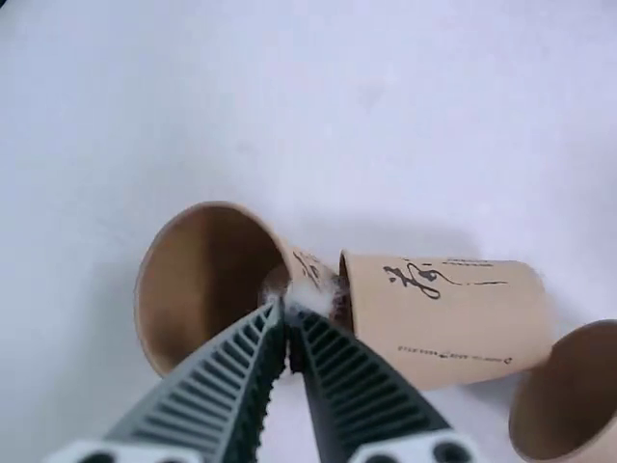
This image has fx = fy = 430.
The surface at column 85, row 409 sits 0.25 m from the camera.
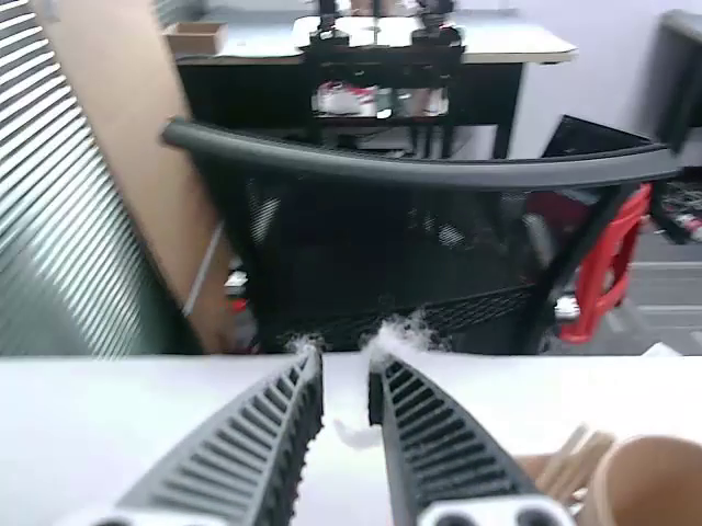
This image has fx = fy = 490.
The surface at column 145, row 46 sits 1.13 m from the camera.
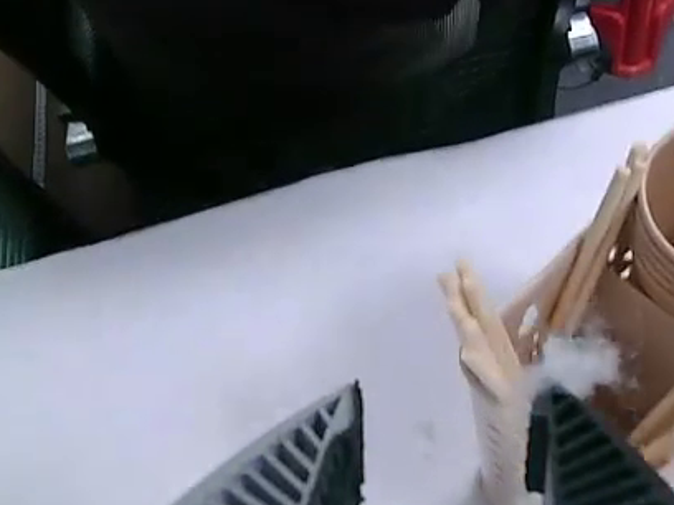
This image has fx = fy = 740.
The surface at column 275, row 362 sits 0.42 m from the camera.
